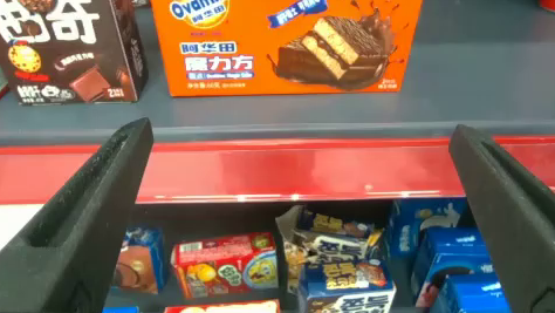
### Of the surface at (452, 77) and the flat orange cardboard box at (288, 18), which lies nearer to the camera?
the flat orange cardboard box at (288, 18)

### Quick one: depth of the surface at (20, 191)?
26.3 cm

### How far back from the lens is the surface at (402, 46)?
26.8 cm

### Which is farther out, the surface at (474, 106) or the surface at (33, 249)?
the surface at (474, 106)

### What depth does the camera see the surface at (353, 151) at?
26.0 cm

